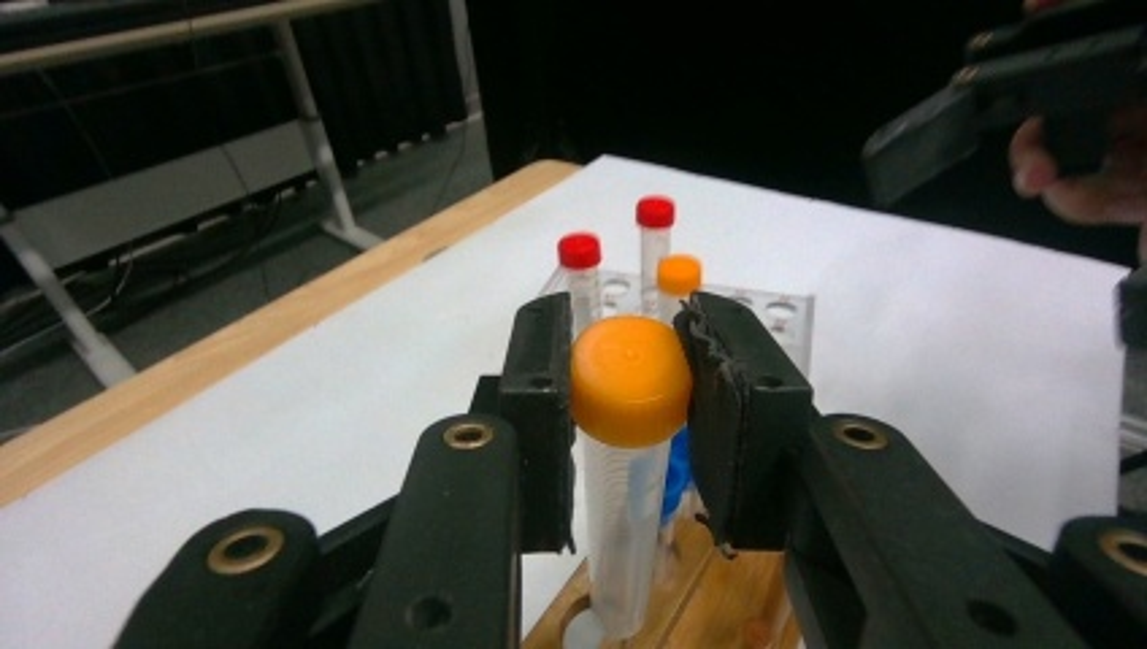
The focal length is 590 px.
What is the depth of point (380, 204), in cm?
216.4
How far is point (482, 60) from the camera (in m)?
1.48
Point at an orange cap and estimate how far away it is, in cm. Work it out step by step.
Location: (631, 366)
Edges: (631, 317), (631, 447)
Apparent size = 447 − 317 = 130 px
Real size ≈ 2.0 cm
Depth = focal length × real size / apparent size = 590 × 2.0 / 130 = 9.1 cm
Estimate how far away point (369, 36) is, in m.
2.22
